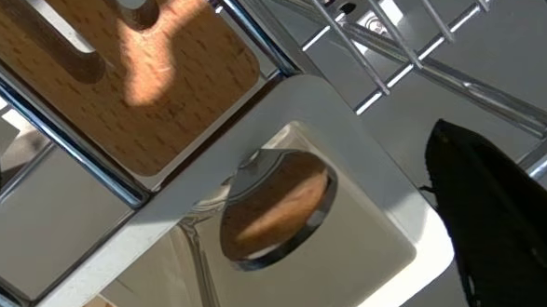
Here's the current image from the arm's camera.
Give me the depth of pixel 376,170.
Answer:
Roughly 6.4 in.
How much farther into the scene does pixel 389,225 lie than pixel 284,57?
Answer:
Roughly 1.1 in.
At what distance from the camera does pixel 362,141 appear?
Answer:
Roughly 6.2 in.
